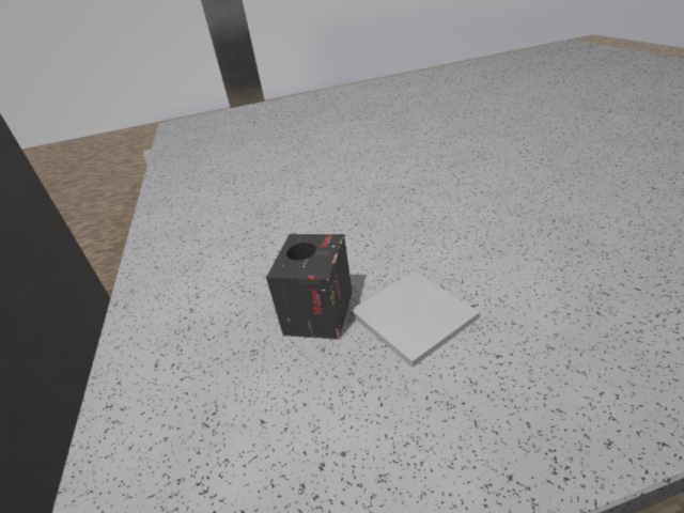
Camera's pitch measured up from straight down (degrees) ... 54
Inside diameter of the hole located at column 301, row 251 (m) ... 0.026
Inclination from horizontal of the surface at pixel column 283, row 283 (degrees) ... 89
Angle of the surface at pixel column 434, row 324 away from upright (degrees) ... 90
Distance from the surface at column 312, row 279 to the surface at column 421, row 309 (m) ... 0.106
